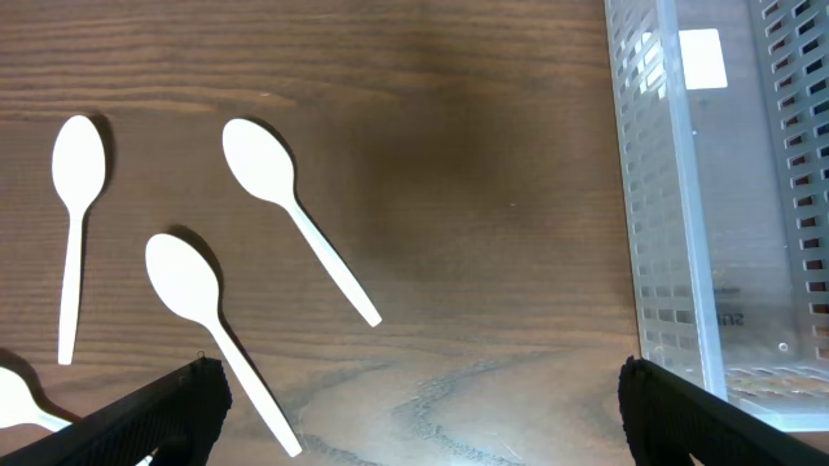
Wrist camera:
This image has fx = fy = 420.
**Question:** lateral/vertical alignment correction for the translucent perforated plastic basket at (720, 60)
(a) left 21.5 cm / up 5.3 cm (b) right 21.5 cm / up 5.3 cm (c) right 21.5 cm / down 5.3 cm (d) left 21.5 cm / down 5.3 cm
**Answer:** b

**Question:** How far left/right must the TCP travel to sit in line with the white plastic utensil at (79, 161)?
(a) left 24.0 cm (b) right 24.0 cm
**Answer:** a

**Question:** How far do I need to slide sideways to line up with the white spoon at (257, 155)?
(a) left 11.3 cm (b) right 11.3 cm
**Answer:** a

